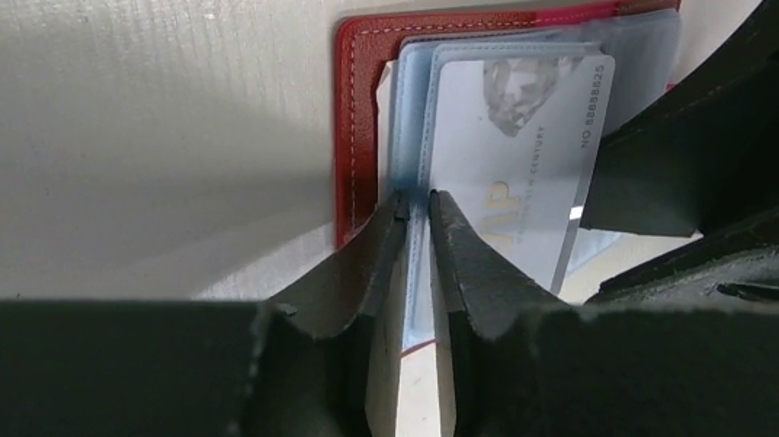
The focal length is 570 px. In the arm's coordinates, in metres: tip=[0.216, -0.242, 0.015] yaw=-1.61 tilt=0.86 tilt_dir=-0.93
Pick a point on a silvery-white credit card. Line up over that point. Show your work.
Silvery-white credit card: pixel (513, 121)
Where the gripper would land: (412, 201)
Gap right in the picture ≈ 0.029 m
Gap up in the picture ≈ 0.017 m
Picture right, in the arm's axes = (cos(yaw), sin(yaw)) = (cos(-1.61), sin(-1.61)) = (-0.039, -0.999)
Picture up, in the arm's axes = (-sin(yaw), cos(yaw)) = (0.999, -0.039)
Move = gap right * picture right + gap up * picture up = 0.029 * (-0.039, -0.999) + 0.017 * (0.999, -0.039) = (0.016, -0.030) m
Target = tip + move = (0.216, -0.242) + (0.016, -0.030) = (0.232, -0.272) m
Distance to move = sqrt(0.016^2 + (-0.030)^2) = 0.034 m
Lined up already (within 0.02 m)? 0.034 >= 0.02, so no
